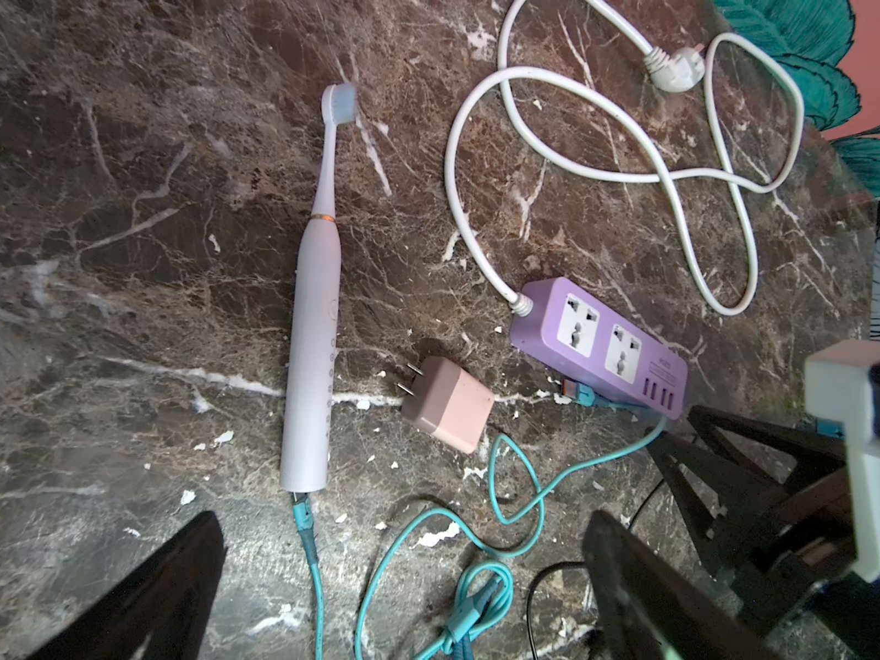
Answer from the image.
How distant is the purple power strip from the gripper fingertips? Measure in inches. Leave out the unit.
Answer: 8.2
